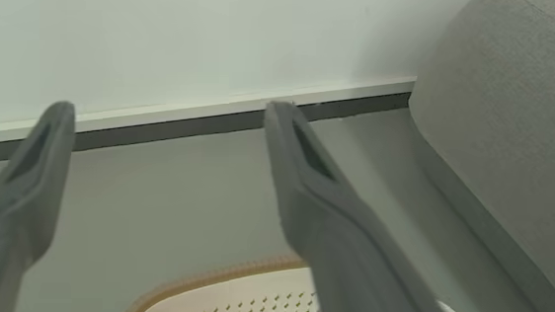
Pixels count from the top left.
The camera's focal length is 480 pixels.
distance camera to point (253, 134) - 78.0 cm
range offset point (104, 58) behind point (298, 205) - 48.9 cm
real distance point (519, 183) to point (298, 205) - 52.9 cm
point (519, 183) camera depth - 57.3 cm
